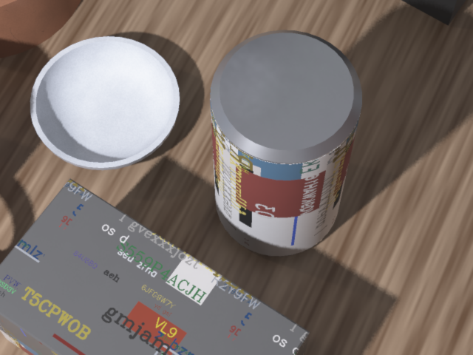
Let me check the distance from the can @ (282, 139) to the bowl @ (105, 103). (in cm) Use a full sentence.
In the real scene, the can @ (282, 139) and the bowl @ (105, 103) are separated by 17.1cm, point to point.
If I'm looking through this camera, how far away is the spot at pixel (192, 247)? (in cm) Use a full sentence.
Measured from the camera, the spot at pixel (192, 247) is 54.1cm away.
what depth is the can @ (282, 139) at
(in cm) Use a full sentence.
The can @ (282, 139) is at a depth of 43.1cm.
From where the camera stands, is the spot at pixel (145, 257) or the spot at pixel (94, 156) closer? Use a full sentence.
Depth-wise, of the spot at pixel (145, 257) and the spot at pixel (94, 156), the nearer is the spot at pixel (145, 257).
